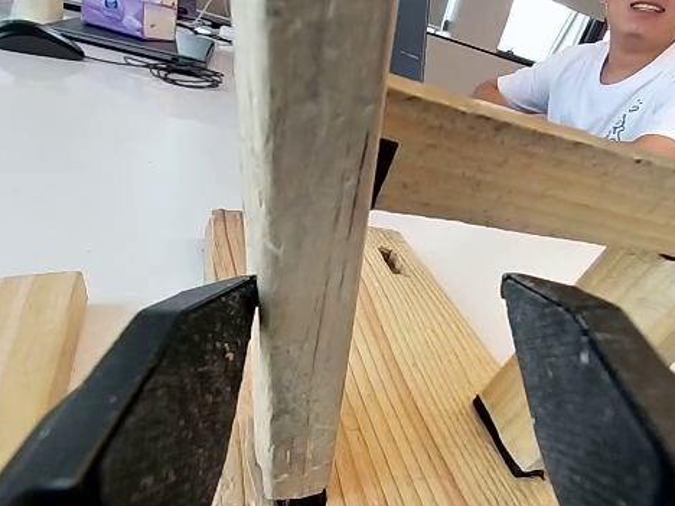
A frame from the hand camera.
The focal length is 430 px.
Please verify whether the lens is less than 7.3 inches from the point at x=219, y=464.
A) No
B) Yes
B
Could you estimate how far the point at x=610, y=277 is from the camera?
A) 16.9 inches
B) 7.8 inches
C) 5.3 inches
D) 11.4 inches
C
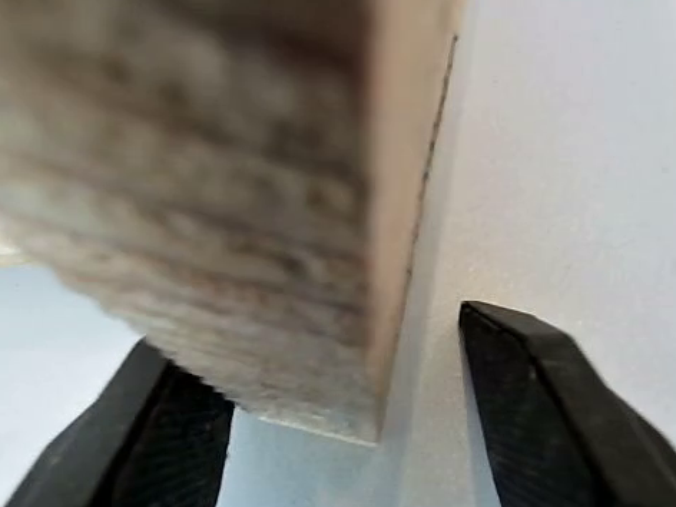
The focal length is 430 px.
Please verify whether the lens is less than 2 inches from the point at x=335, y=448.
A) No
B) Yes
A
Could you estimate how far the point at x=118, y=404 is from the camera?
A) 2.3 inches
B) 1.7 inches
A
